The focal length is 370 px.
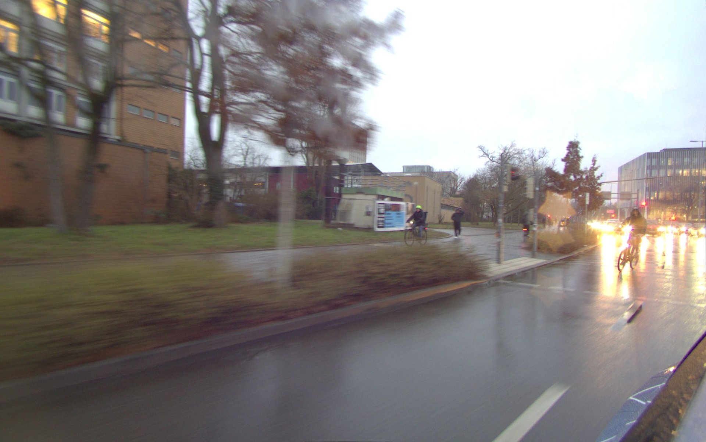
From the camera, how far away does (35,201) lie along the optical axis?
17.0 metres

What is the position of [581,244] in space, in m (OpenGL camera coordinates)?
(11.86, -1.34, -18.57)

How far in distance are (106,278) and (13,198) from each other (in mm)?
19194

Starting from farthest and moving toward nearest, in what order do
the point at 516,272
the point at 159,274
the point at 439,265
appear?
the point at 516,272 > the point at 439,265 > the point at 159,274

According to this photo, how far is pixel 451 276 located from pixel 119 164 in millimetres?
21597

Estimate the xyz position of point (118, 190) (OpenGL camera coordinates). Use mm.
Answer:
(-13820, 1497, -21993)

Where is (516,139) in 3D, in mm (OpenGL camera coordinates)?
(23665, 10534, -51477)

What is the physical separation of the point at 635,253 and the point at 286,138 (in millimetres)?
11865

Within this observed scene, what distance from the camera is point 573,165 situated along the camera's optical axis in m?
18.8

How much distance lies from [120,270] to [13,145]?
19.5 metres

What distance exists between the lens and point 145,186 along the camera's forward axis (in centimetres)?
2307

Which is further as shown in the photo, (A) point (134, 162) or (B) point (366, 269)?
(A) point (134, 162)

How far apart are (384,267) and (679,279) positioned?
27.1 ft

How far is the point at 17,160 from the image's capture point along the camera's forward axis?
58.4 feet

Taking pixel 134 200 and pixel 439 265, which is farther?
pixel 134 200

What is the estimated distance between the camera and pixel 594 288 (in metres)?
7.95

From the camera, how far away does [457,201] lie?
7910cm

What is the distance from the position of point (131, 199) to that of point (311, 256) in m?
20.5

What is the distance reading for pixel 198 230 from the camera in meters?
15.8

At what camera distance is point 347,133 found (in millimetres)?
5665

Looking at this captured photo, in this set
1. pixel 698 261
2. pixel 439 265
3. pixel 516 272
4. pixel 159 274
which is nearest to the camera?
pixel 159 274

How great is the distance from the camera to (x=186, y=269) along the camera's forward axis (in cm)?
468

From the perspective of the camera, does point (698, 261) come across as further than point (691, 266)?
Yes
